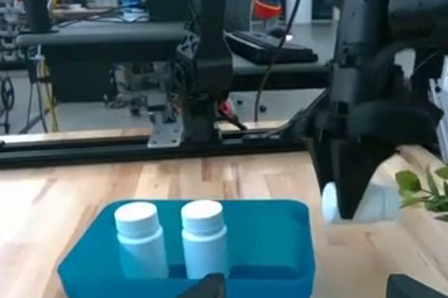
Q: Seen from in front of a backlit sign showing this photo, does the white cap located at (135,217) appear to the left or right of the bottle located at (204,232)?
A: Left.
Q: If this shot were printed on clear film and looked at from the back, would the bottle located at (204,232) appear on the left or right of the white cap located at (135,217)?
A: Left.
